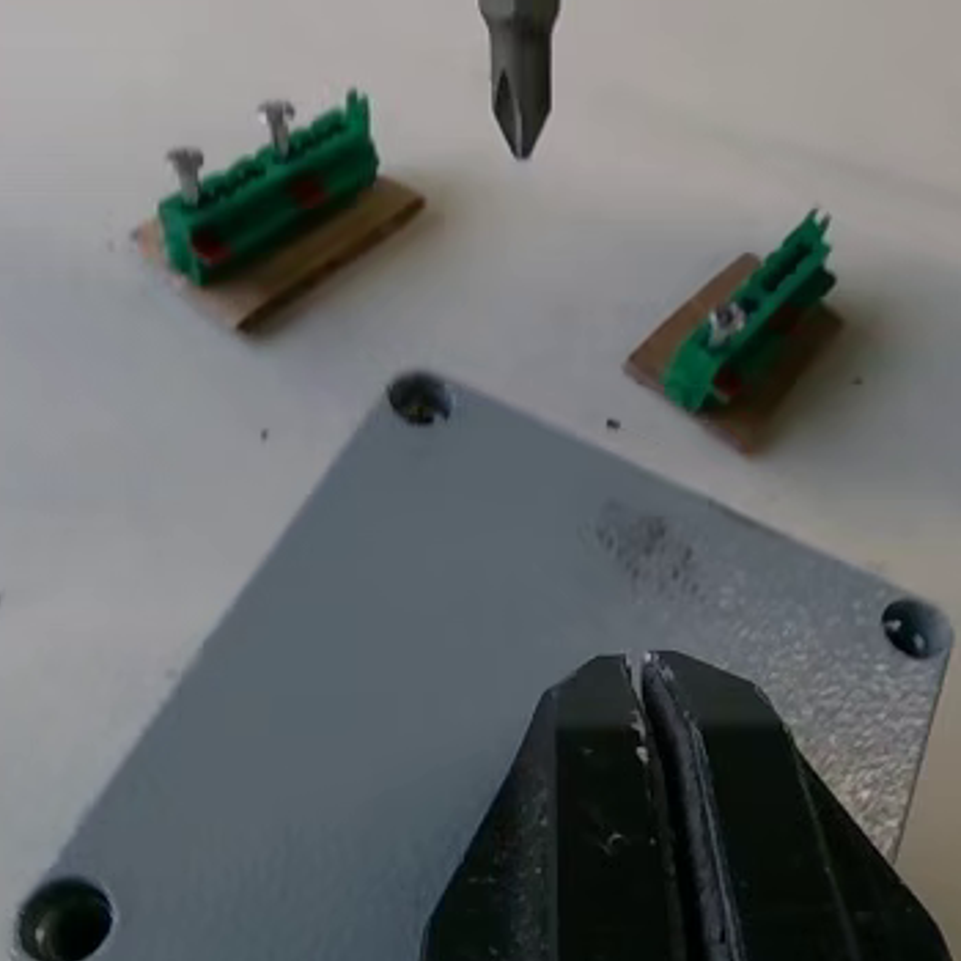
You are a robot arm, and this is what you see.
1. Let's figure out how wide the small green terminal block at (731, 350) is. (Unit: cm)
1.3 centimeters
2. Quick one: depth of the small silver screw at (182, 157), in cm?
Roughly 18.2 centimeters.
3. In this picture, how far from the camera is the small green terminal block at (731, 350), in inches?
7.6 inches from the camera.
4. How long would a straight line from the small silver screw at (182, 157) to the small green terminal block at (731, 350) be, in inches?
Approximately 4.0 inches.
